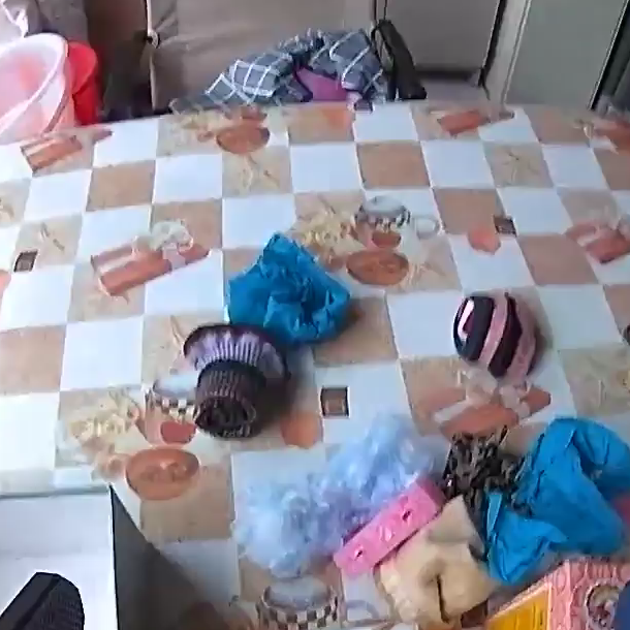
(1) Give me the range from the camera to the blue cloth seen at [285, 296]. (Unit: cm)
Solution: About 44.0 cm.
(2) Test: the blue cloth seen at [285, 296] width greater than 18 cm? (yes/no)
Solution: No.
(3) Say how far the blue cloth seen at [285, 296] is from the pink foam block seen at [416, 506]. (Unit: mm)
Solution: About 183 mm.
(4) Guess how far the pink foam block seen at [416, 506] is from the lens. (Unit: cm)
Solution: About 33.8 cm.
